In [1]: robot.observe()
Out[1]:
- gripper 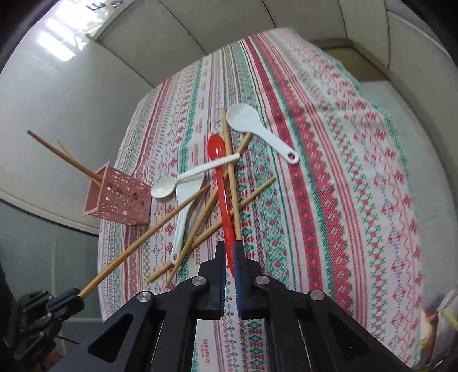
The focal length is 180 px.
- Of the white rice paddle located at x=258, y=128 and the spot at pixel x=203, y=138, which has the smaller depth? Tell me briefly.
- The white rice paddle located at x=258, y=128 is the nearer one.
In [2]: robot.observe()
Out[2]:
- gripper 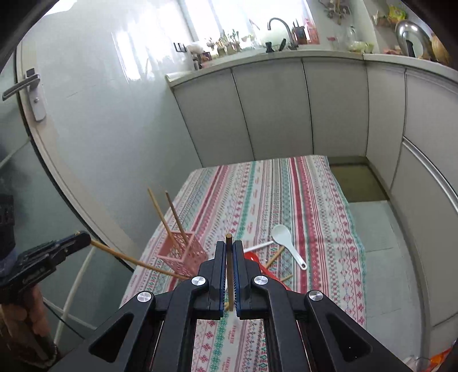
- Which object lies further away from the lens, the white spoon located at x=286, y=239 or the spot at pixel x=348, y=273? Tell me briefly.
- Probably the white spoon located at x=286, y=239.
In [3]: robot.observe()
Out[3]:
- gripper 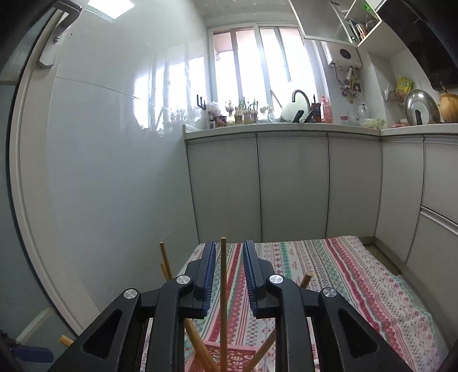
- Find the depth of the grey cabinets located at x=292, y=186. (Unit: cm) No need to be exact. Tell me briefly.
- Somewhere near 94 cm.
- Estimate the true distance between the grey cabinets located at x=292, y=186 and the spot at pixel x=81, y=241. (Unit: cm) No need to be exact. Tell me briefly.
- ~97 cm
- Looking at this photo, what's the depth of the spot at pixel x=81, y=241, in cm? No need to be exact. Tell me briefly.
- About 32 cm.
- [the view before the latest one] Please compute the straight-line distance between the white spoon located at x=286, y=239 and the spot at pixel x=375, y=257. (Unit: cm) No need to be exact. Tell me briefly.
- Somewhere around 54 cm.
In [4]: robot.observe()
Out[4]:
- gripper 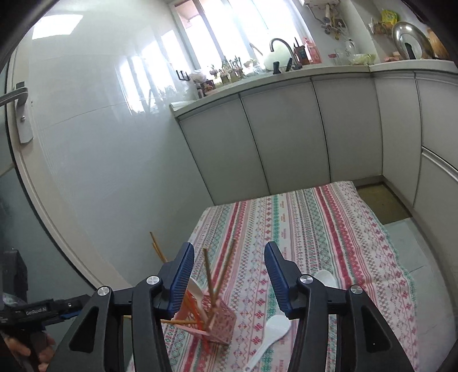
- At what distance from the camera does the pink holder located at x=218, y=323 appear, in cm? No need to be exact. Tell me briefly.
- Around 24 cm.
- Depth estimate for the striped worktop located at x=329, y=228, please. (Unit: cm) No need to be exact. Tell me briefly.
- Maybe 43 cm.
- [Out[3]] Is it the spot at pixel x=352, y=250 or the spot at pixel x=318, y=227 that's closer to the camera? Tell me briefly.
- Closer: the spot at pixel x=352, y=250
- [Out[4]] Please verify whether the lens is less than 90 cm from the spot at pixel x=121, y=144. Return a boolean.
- True
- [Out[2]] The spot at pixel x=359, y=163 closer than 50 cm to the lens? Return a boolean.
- False
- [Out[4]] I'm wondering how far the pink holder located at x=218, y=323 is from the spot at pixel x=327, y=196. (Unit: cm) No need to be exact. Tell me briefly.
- About 51 cm apart.
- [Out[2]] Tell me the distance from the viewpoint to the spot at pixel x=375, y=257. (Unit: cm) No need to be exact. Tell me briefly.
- The spot at pixel x=375, y=257 sits about 55 cm away.
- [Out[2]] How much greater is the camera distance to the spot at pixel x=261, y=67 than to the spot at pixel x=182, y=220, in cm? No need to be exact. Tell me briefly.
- I'd say 18 cm.
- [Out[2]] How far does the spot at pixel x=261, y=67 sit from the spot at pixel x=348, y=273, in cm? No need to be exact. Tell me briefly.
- It's about 101 cm.
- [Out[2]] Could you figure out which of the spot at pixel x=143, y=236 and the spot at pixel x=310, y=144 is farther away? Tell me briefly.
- I think the spot at pixel x=310, y=144.
